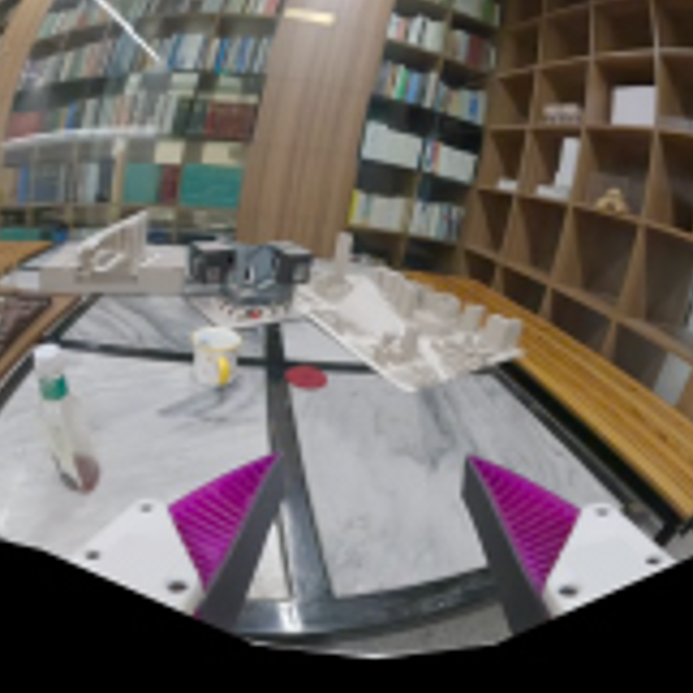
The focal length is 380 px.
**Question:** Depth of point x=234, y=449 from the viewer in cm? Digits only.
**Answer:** 57.3

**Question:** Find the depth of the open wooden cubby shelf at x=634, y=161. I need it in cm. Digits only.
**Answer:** 155.0

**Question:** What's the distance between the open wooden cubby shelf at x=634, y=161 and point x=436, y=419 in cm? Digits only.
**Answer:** 214.1

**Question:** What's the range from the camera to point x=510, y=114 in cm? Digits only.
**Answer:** 235.9

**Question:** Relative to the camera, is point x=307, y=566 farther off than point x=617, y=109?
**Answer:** no

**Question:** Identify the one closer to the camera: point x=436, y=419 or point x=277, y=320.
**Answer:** point x=436, y=419

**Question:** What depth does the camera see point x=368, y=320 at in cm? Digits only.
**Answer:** 112.5

